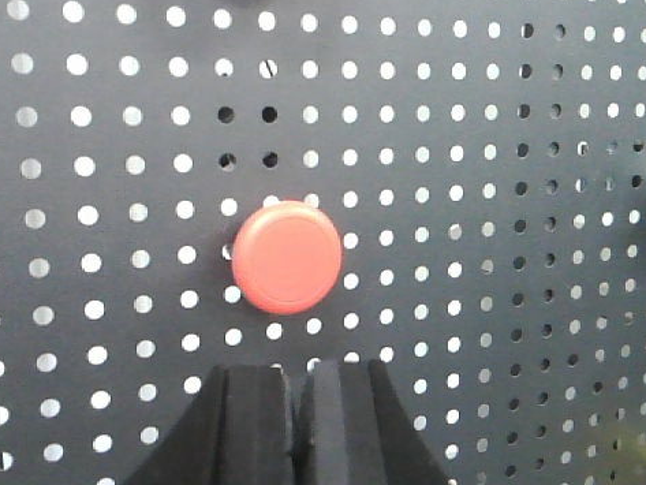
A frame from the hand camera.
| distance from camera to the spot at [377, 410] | 9.8 centimetres |
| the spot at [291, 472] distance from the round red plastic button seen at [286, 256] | 14.2 centimetres |
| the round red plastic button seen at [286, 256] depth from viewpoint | 22.7 centimetres |
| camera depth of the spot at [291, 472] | 8.7 centimetres |
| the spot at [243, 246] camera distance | 22.0 centimetres |
